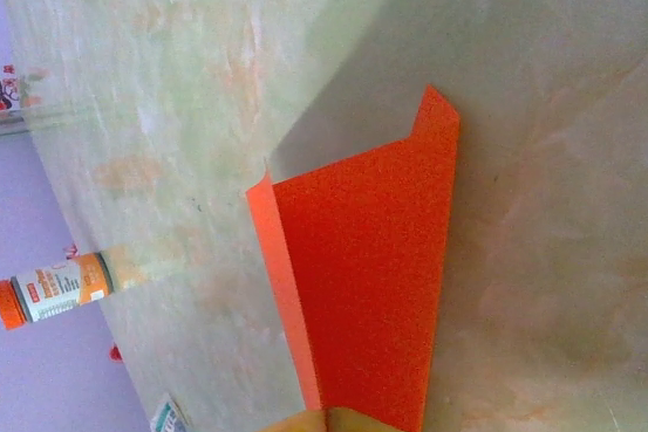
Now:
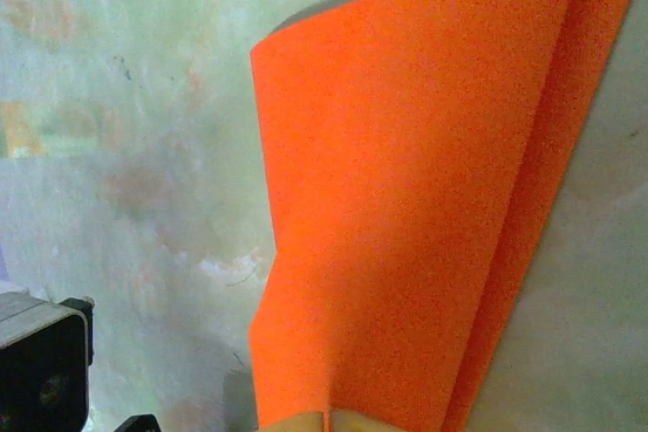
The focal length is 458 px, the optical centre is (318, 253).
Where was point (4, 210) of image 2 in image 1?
[124, 334]
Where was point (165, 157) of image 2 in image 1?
[237, 260]
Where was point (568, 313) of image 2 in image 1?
[507, 298]
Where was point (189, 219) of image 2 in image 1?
[264, 302]
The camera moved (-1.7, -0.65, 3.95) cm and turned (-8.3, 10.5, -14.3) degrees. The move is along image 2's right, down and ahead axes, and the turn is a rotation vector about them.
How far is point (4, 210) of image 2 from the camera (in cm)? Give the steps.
Match in image 1: (124, 334)
Lens distortion: small
With the camera's turn undone = (124, 334) rotated by (8.3, -10.5, 14.3) degrees = (11, 206)
Parallax in x = 11 - 4 = 7 px, too small to triangulate
Depth by eye ~ 46.6 cm
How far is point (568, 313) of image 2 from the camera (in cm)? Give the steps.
Match in image 1: (507, 298)
Lens distortion: small
With the camera's turn undone = (507, 298) rotated by (8.3, -10.5, 14.3) degrees = (406, 264)
Parallax in x = 406 - 568 = -162 px
Pixels from centre = 406 - 318 = 88 px
Depth = (focal length * move right - pixels from centre * move ahead) / parallax = (458 * (-1.7) - 88 * 3.95) / (-162) = (-778.6 - 347.6) / (-162) = -1126.2 / (-162) = 7.0 cm
